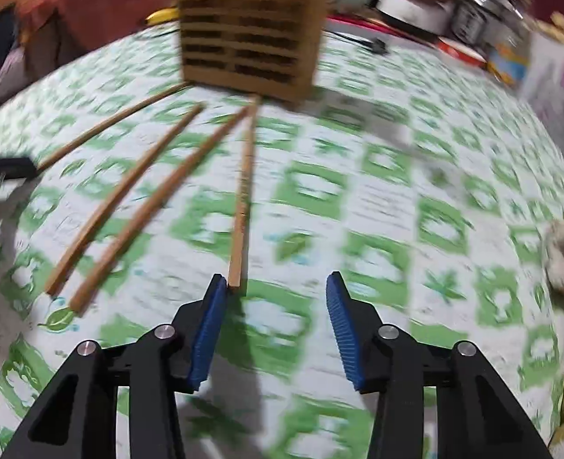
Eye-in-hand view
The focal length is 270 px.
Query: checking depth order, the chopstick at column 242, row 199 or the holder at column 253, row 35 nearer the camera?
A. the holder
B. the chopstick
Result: B. the chopstick
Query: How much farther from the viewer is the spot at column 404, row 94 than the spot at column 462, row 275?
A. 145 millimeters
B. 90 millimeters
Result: A. 145 millimeters
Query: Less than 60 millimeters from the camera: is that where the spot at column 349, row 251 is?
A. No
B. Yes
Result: A. No
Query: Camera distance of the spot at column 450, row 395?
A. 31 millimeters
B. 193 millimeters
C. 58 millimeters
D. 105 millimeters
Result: C. 58 millimeters
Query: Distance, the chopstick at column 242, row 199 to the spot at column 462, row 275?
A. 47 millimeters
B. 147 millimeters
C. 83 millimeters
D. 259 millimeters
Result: B. 147 millimeters
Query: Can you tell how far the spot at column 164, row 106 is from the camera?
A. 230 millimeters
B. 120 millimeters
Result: A. 230 millimeters
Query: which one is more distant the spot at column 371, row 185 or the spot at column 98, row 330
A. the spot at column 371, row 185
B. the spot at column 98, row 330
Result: A. the spot at column 371, row 185
